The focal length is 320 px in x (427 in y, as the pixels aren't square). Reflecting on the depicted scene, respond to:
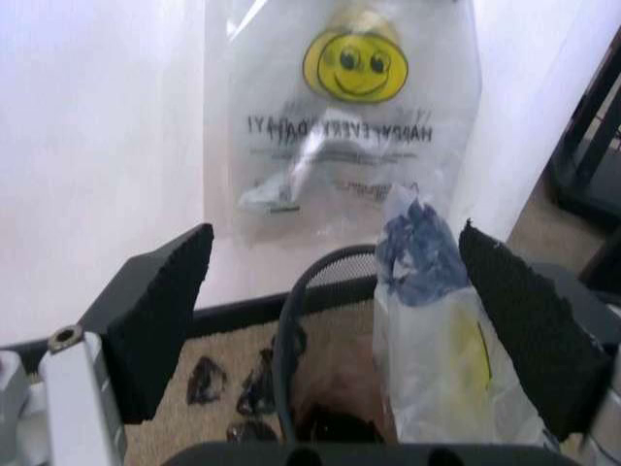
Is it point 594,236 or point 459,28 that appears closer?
point 459,28

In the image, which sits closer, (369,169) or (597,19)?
(369,169)

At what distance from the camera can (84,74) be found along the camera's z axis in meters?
0.317

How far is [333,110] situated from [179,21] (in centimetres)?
17.9

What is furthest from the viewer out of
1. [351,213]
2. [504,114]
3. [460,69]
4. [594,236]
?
[594,236]

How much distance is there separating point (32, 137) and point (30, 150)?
0.044 ft

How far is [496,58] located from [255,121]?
0.379 meters

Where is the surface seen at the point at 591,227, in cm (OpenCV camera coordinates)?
(86.2, -1.3, 96.1)

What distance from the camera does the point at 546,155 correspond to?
640mm

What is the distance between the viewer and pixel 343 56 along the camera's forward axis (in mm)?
355

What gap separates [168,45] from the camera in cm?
32.8

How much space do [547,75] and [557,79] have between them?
1.14 inches

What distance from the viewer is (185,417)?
481 millimetres

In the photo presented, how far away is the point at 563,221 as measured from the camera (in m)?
0.964

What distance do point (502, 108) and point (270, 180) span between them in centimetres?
41.4

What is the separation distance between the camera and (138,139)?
0.364 m

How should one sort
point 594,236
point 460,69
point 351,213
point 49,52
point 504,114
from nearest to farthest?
point 49,52, point 460,69, point 351,213, point 504,114, point 594,236

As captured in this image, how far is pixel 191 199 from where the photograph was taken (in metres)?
0.423

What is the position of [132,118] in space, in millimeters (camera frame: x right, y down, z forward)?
(-197, -96, 351)

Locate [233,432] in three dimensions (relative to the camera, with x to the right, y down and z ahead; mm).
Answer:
(-114, 225, 474)

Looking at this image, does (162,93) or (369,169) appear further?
(369,169)

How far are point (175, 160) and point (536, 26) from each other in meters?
0.537

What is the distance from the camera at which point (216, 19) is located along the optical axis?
0.287 meters
